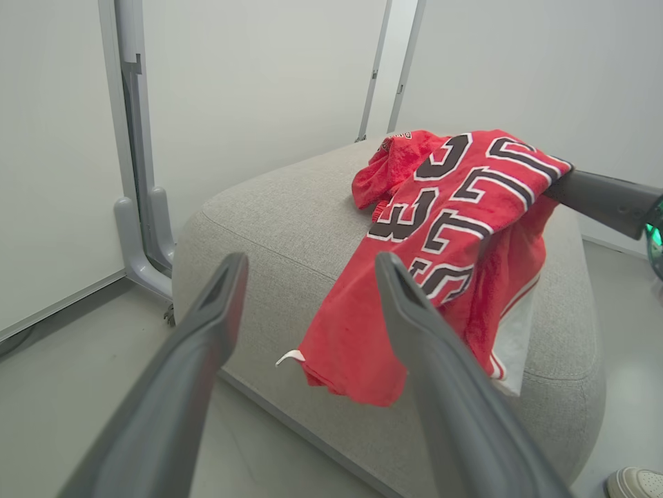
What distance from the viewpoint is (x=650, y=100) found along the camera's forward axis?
3.266 ft

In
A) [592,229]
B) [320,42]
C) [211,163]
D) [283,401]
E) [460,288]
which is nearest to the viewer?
[460,288]

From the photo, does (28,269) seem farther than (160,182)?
No

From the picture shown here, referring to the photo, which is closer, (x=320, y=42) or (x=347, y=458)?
(x=347, y=458)

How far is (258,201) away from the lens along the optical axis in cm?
47.8

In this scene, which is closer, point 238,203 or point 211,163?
point 238,203

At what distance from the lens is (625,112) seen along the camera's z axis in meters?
1.038

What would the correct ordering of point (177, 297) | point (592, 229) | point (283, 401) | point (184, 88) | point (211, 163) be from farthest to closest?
point (592, 229) → point (211, 163) → point (184, 88) → point (177, 297) → point (283, 401)

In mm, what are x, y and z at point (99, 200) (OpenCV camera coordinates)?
(-436, -91, 615)

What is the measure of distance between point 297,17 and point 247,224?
0.723 m

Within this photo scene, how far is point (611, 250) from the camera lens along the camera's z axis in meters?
1.372

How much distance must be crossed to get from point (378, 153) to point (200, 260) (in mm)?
278

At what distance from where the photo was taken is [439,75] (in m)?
1.262

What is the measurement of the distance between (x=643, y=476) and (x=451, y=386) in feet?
2.465

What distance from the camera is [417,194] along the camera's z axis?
8.61 inches

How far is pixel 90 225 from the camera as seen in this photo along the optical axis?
24.25 inches

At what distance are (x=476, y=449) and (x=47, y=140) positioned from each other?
0.674 meters

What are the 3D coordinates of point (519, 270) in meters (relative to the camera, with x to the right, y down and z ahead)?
(0.115, 0.013, 0.208)

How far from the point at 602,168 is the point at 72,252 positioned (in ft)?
4.986

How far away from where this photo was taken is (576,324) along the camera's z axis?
1.166 ft

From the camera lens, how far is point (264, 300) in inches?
15.98

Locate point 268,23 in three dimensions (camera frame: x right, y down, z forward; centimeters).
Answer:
(-15.1, -55.1, 79.2)

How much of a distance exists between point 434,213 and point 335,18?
1.075 m
